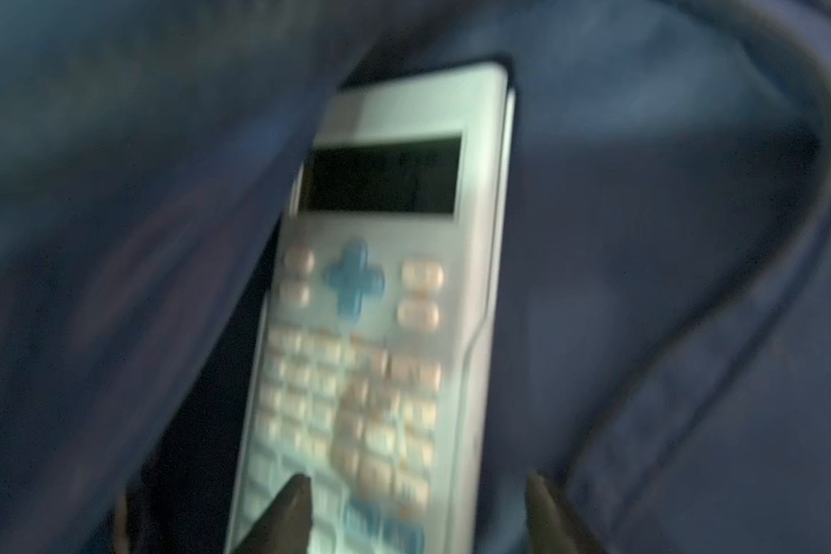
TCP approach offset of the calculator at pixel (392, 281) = 1.1 inches.
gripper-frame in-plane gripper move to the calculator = Left: 0.2 inches; up: 1.2 inches.
